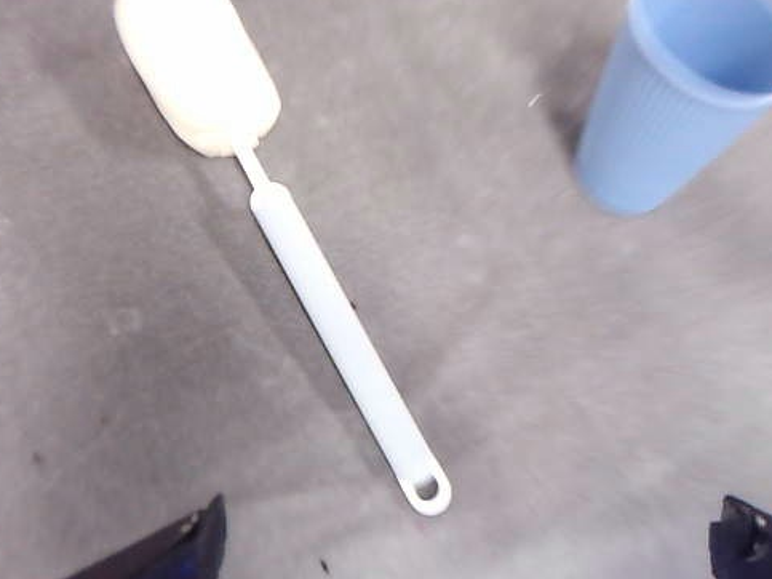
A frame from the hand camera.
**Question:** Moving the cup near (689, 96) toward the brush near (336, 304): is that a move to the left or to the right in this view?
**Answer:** left

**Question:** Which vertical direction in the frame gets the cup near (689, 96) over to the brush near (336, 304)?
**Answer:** down

